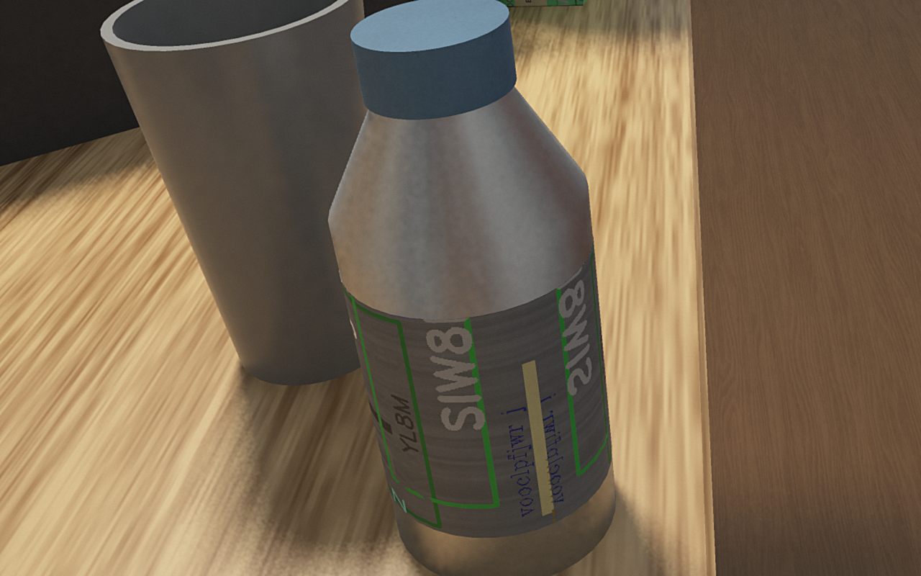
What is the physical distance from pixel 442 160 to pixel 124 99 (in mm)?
350

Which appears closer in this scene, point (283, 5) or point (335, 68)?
point (335, 68)

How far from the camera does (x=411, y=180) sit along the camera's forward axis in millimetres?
206

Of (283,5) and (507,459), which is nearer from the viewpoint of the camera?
(507,459)

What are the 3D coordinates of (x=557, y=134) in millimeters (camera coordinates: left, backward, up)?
(-39, -450, 62)

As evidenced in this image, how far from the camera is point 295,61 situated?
0.270 m

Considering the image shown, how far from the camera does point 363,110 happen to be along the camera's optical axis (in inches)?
11.64

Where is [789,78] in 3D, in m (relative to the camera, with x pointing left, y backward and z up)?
(-0.805, -2.726, 0.511)

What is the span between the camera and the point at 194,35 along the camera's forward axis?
0.319 m

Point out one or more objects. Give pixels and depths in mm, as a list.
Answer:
- cup [253,160]: 280 mm

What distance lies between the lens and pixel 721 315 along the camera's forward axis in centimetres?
191.2

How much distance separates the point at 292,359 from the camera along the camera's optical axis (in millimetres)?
320

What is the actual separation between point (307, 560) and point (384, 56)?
0.414 ft

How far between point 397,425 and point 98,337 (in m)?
0.168

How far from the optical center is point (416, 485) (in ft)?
0.789

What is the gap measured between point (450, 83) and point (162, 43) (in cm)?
14.2

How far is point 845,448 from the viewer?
1590 mm

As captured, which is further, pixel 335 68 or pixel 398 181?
pixel 335 68
